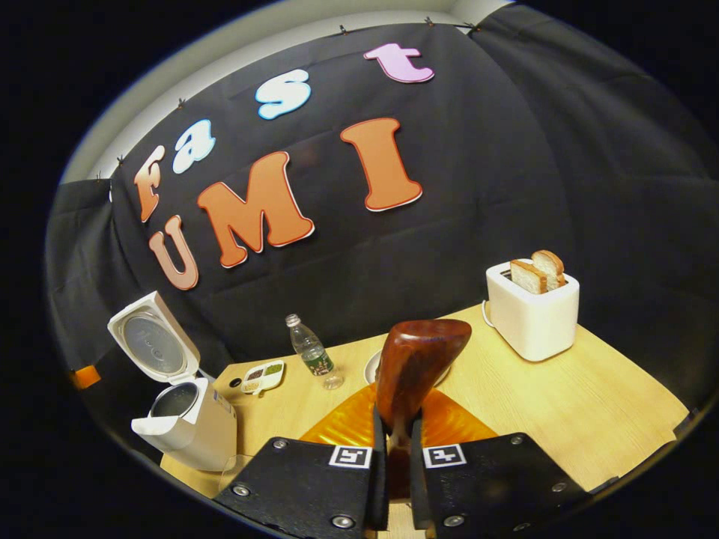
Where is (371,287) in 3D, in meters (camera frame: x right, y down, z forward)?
(0.034, 0.059, 0.677)

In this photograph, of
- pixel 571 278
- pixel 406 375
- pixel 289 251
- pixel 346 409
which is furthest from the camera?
pixel 289 251

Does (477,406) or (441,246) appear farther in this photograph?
(441,246)

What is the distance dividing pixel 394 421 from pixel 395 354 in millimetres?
45

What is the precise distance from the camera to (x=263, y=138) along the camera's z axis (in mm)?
579

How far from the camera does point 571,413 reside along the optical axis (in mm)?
180

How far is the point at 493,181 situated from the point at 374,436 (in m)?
0.678

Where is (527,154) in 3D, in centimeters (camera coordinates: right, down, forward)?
(46.2, -38.5, 49.0)

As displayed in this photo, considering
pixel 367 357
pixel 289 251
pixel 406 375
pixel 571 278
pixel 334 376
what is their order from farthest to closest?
1. pixel 289 251
2. pixel 367 357
3. pixel 334 376
4. pixel 571 278
5. pixel 406 375

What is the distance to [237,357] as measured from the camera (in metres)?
0.852

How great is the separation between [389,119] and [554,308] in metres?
0.635

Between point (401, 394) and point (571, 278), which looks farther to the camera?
point (571, 278)

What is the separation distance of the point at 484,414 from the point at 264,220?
0.733 m

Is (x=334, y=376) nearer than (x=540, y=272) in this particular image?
No

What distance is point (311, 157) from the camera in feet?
1.924

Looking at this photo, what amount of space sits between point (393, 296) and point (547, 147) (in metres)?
0.706

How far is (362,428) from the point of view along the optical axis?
0.084 m

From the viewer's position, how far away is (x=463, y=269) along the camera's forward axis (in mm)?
624

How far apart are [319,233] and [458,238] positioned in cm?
37.8

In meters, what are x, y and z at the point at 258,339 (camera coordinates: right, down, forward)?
(-0.376, 0.283, 0.796)

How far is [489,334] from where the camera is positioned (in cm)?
48.1

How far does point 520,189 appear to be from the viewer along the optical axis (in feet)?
1.732

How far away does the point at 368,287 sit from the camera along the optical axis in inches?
26.68
